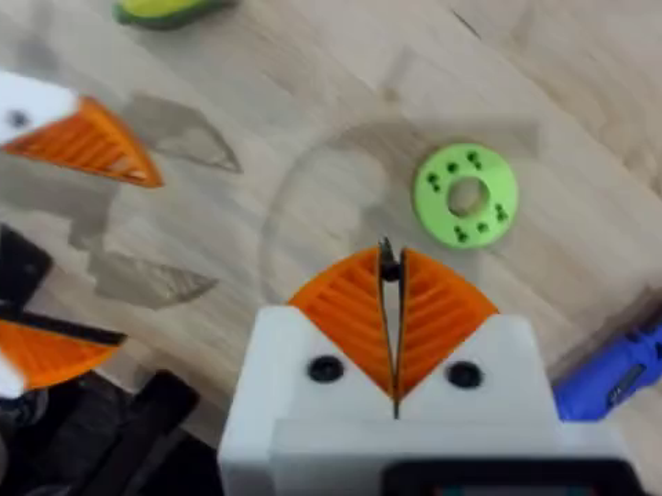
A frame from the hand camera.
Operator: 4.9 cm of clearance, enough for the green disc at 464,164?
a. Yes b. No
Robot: b
